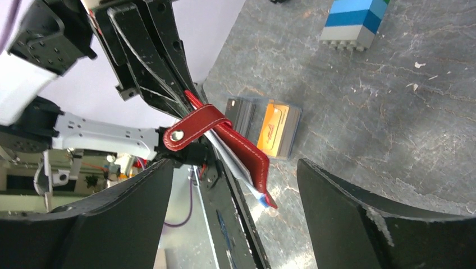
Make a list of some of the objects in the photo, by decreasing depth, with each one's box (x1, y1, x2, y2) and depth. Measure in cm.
- clear plastic tray: [227, 95, 302, 160]; 41.0 cm
- toy brick block: [321, 25, 375, 52]; 30.6 cm
- toy brick block: [324, 10, 381, 34]; 30.1 cm

